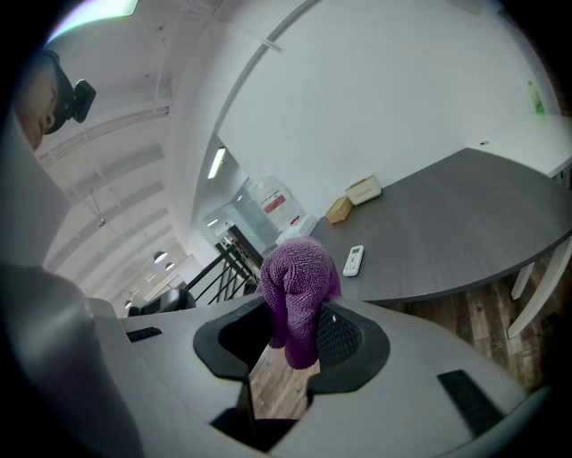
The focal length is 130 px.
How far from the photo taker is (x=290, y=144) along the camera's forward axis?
3.053 feet

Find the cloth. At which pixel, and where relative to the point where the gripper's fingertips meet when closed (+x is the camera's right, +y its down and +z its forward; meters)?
(300, 274), offset (0.013, -0.024, -0.026)

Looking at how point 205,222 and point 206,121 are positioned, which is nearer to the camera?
point 206,121

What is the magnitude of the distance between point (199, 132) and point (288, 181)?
134.9 centimetres

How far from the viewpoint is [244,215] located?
4.43 meters

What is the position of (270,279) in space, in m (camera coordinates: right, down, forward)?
(-0.013, 0.035, 0.088)

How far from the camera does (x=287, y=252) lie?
87 millimetres

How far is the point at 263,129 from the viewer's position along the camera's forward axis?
3.134 ft

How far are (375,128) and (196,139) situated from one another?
6.480ft

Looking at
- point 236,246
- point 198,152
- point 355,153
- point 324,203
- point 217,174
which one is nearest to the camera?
point 355,153

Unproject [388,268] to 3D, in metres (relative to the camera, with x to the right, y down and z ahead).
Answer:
(0.272, 0.115, 0.318)

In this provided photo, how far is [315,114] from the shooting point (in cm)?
72.7

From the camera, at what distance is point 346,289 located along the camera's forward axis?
365 mm

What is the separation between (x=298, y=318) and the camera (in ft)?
0.27

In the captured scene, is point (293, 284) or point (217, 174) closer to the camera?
point (293, 284)

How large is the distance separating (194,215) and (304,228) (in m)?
3.38

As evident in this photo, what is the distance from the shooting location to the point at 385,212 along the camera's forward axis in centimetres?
54.5

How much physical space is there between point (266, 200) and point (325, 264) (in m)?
0.97
